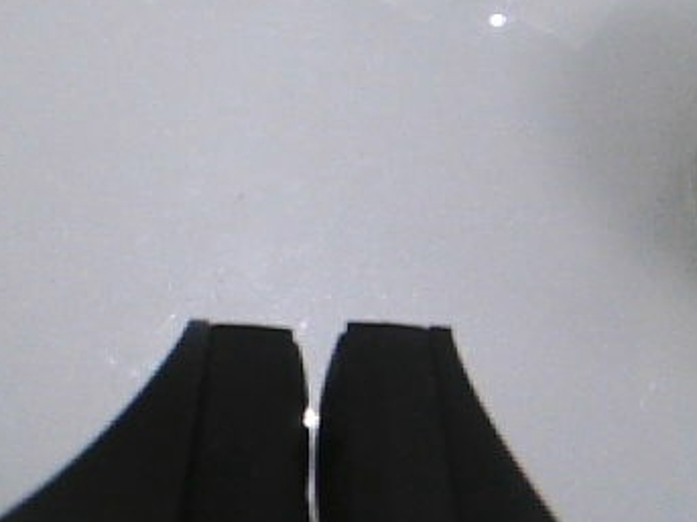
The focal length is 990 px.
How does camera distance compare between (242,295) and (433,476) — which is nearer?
(433,476)

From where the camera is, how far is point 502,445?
0.10 metres

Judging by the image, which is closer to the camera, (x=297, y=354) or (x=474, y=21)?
(x=297, y=354)

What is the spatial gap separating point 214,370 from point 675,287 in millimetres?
333

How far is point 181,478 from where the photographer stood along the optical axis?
0.09 meters

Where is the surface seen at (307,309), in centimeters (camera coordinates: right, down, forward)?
(-1.6, 1.9, 39.0)

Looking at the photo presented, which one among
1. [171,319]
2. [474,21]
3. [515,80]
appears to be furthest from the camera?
[474,21]

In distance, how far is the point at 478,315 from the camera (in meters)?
0.39

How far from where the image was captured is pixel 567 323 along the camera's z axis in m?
0.39

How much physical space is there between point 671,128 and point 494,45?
0.318 ft

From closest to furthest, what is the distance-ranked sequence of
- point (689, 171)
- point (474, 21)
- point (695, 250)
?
point (695, 250) < point (689, 171) < point (474, 21)

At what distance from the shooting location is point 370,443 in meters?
0.10

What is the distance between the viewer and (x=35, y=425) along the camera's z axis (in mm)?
363

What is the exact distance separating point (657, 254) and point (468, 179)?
0.08 m

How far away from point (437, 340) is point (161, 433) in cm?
3.7

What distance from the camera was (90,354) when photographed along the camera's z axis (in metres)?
0.38

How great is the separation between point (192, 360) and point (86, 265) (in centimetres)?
31.3

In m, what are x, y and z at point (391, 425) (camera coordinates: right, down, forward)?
(0.004, 0.016, 0.099)

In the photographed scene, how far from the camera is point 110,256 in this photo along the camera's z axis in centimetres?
40.9

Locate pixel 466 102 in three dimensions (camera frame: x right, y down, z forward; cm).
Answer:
(5.6, -7.5, 47.1)

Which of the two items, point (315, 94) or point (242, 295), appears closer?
point (242, 295)

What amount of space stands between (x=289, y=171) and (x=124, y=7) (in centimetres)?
16.1

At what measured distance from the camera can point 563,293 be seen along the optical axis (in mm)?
402
